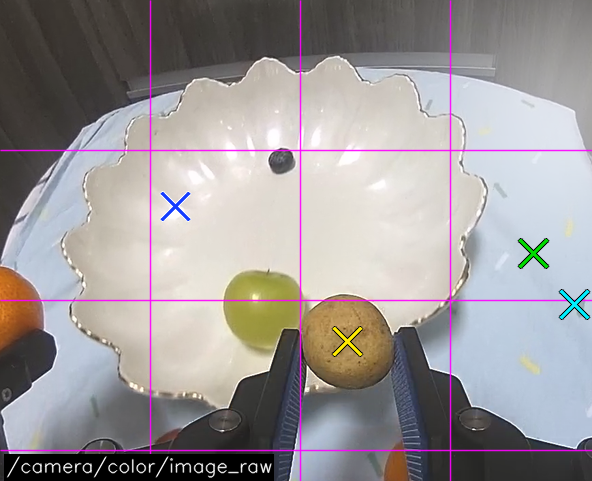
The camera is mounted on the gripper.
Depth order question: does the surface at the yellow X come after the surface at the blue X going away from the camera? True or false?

false

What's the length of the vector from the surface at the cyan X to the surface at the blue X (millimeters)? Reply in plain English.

Looks like 316 mm.

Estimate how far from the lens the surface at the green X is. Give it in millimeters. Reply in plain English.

Its depth is about 264 mm.

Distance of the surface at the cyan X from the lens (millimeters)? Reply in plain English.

Estimated at 233 mm.

